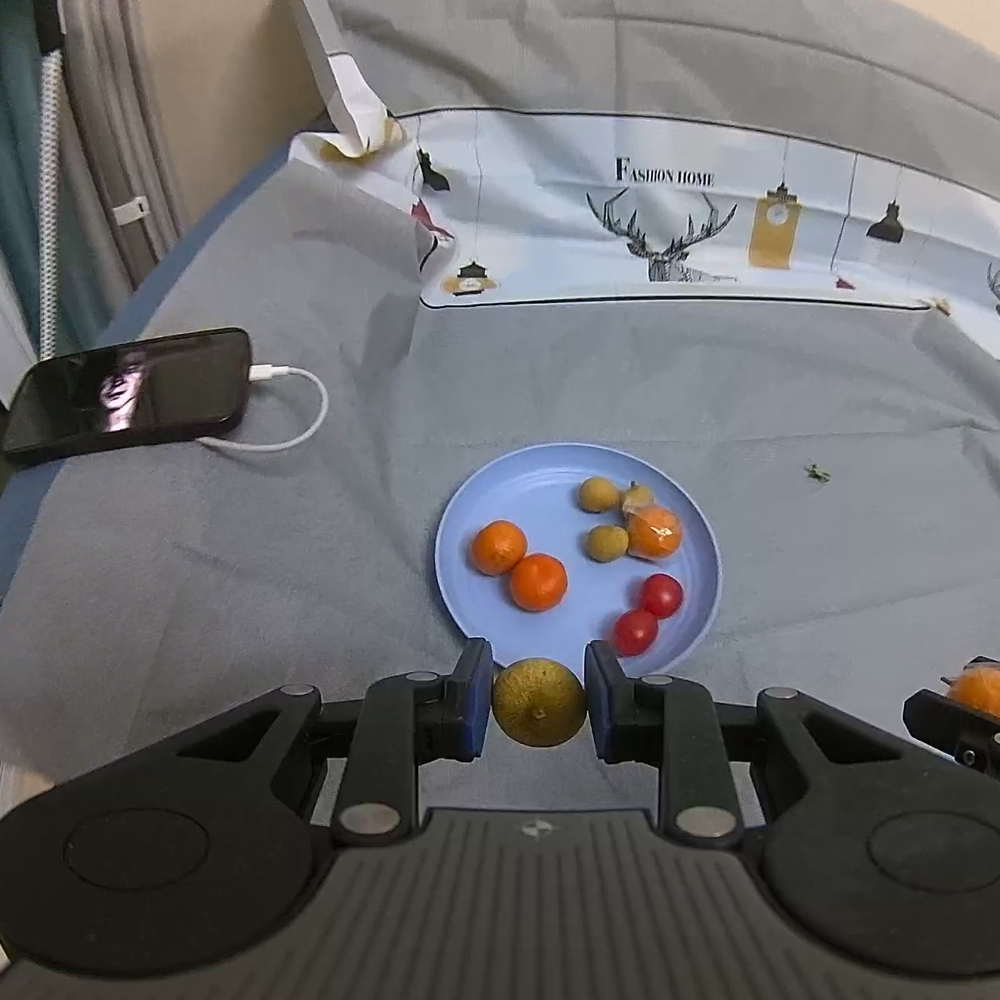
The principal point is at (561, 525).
What would the coordinates of the black phone be in the camera's reference frame (x right, y down, z forward), in millimetres?
(-194, -69, 260)

